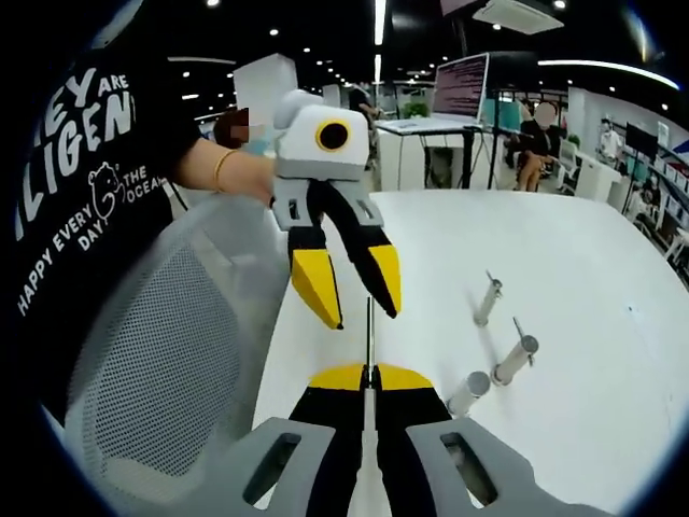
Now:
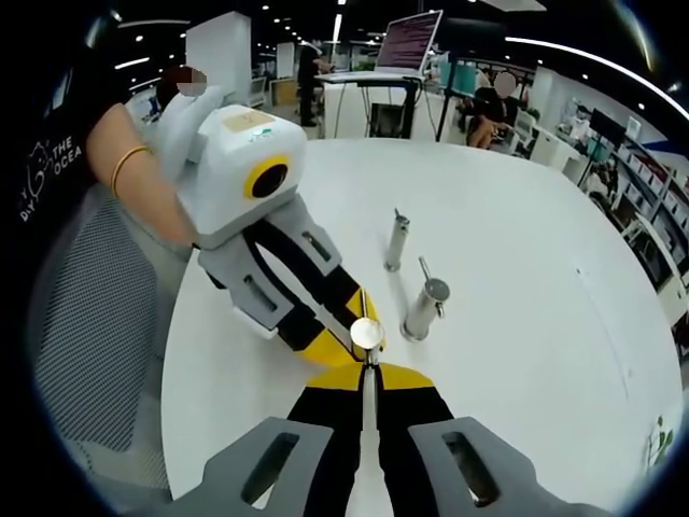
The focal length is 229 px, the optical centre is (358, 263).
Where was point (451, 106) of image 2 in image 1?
[500, 144]
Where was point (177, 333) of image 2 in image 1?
[271, 380]
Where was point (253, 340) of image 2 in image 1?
hidden
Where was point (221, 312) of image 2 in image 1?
[322, 364]
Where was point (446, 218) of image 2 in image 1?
[519, 271]
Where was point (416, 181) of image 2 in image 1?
[489, 235]
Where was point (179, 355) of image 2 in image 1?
[274, 401]
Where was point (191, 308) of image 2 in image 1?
[287, 357]
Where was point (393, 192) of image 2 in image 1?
[471, 248]
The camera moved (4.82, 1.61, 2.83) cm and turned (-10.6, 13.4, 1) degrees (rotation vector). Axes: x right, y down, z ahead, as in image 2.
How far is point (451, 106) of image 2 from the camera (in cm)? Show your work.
Match in image 1: (500, 144)
Lens distortion: too large to triangulate
Estimated depth ≈ 156.4 cm
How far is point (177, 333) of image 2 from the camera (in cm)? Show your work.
Match in image 1: (271, 380)
Lens distortion: too large to triangulate
Estimated depth ≈ 17.0 cm
